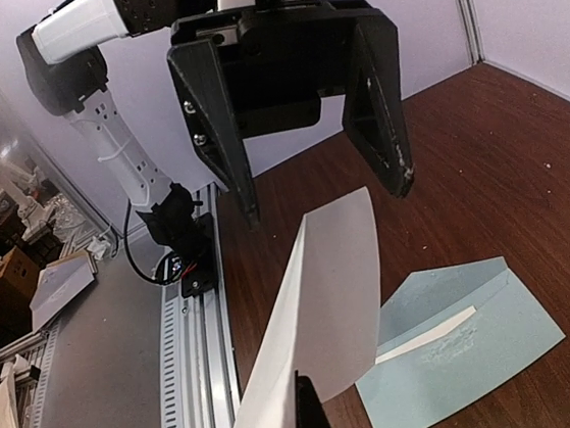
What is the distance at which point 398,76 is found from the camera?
13.2 cm

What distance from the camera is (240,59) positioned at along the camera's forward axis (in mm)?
147

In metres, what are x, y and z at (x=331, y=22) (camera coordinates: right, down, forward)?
(0.021, -0.086, 0.139)

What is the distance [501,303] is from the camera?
0.322 meters

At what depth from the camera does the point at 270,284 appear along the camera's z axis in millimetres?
498

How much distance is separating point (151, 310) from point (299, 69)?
1.749 feet

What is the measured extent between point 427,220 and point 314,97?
0.338 m

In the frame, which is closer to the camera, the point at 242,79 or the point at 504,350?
the point at 242,79

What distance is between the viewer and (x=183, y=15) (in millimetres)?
206

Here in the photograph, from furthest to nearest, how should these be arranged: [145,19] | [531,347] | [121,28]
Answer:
[531,347]
[121,28]
[145,19]

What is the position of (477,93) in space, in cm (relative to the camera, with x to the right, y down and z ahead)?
(39.1, -24.2, 59.7)

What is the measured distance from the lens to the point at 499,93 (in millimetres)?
569

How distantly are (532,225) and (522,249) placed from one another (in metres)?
0.042

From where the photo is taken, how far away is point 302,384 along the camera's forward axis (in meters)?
0.085

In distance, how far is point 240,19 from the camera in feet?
0.464

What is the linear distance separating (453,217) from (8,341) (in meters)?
3.303

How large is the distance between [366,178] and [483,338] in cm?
33.5

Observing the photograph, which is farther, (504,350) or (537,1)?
(537,1)

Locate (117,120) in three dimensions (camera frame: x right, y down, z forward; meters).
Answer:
(-0.235, -0.131, 0.435)

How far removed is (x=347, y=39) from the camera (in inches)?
5.80

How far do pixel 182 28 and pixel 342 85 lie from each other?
87 mm

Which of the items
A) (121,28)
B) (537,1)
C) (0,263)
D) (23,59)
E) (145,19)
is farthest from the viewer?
(0,263)
